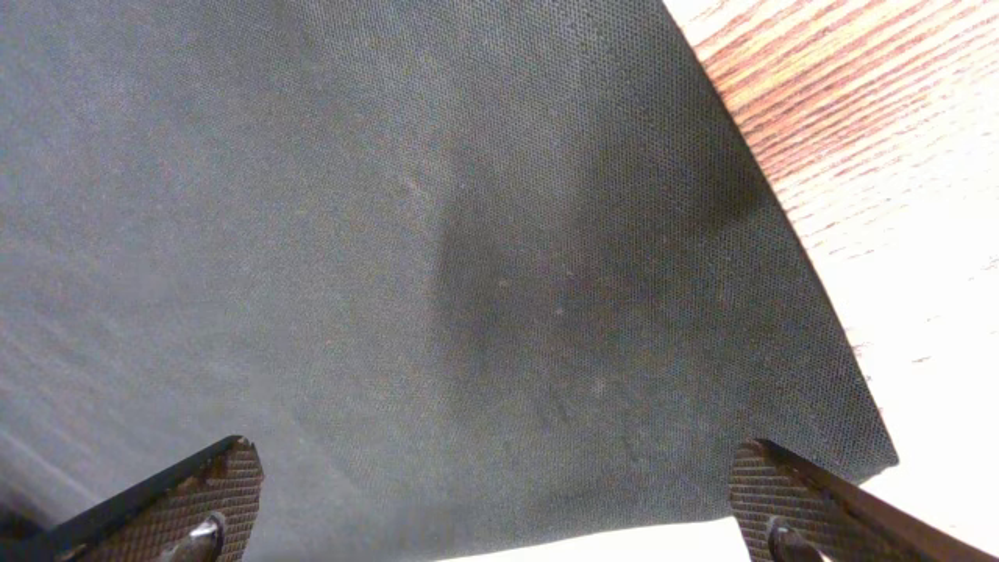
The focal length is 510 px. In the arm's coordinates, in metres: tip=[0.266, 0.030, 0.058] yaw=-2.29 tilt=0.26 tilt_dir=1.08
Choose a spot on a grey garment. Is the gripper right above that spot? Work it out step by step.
Grey garment: at (400, 247)
Where the gripper would land: (551, 293)
Error right in the image ≈ -0.049 m
Error up in the image ≈ 0.009 m
Image right, in the arm's axes = (cos(yaw), sin(yaw)) = (cos(-2.29), sin(-2.29)) = (-0.659, -0.752)
Image up, in the arm's axes = (-sin(yaw), cos(yaw)) = (0.752, -0.659)
Move = error right * image right + error up * image up = -0.049 * (-0.659, -0.752) + 0.009 * (0.752, -0.659) = (0.039, 0.031) m
New position = tip + move = (0.266, 0.030) + (0.039, 0.031) = (0.305, 0.061) m
Length of the move = sqrt(0.039^2 + 0.031^2) = 0.050 m
Lined up (within 0.02 m)? 0.050 >= 0.02, so no
